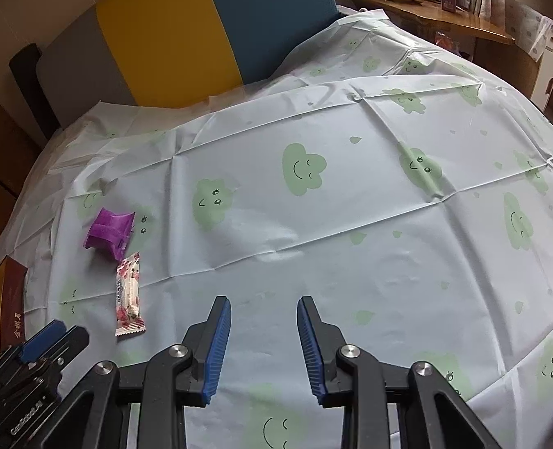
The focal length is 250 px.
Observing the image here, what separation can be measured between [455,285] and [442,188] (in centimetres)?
9.6

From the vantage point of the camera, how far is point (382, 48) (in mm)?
442

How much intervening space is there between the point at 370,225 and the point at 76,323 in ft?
1.072

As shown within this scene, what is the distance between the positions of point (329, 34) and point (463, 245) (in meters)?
0.716

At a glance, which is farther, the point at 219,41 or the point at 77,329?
the point at 219,41

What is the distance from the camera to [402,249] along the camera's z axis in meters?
0.187

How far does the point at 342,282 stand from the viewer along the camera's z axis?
0.185 m

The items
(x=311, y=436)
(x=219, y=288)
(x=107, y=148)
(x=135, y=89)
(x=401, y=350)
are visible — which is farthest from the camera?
(x=135, y=89)

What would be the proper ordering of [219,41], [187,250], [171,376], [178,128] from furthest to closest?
1. [219,41]
2. [178,128]
3. [187,250]
4. [171,376]

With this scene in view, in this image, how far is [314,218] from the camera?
21.9 centimetres

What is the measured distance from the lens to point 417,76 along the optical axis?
309 mm

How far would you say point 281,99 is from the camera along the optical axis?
1.051 ft

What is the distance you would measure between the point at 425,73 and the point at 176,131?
45.8cm

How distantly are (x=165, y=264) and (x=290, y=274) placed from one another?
0.396 feet

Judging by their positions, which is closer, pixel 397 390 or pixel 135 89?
pixel 397 390

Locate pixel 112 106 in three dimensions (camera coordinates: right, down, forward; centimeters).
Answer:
(-53.8, -40.4, 64.0)

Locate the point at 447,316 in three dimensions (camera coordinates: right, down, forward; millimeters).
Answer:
(131, 68, 150)

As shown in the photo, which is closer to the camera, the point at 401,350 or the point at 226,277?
the point at 401,350

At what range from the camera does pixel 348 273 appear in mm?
188

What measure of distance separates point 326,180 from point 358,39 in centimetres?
55.0

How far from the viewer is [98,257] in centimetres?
24.5

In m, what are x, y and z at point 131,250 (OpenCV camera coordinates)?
(-0.157, 0.027, 0.241)

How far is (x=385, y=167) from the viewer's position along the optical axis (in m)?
0.230
